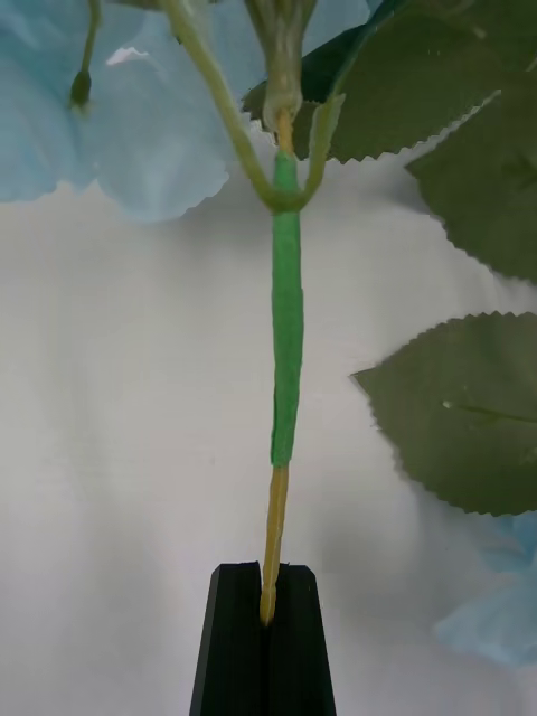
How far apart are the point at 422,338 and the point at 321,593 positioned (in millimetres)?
112

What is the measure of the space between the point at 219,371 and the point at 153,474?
0.155ft

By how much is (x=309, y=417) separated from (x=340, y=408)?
0.044 feet

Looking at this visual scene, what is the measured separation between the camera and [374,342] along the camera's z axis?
17.9 centimetres

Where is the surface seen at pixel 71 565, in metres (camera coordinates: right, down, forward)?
(-0.075, 0.079, 0.166)

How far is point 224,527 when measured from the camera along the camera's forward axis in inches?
6.79

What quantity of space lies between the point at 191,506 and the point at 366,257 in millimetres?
121

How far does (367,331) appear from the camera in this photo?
0.587 ft

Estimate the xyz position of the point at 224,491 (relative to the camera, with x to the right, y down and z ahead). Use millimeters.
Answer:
(-16, 52, 172)

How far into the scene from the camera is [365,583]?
0.178 metres

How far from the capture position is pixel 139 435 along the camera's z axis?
0.556 ft

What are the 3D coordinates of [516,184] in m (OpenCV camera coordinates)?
(0.102, -0.071, 0.177)

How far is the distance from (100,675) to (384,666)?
113 millimetres

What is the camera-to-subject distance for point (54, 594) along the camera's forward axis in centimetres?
16.6

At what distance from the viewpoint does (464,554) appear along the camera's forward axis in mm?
182

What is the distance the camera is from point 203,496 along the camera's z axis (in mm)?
172

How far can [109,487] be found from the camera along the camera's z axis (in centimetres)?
16.8

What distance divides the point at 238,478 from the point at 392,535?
0.068 metres
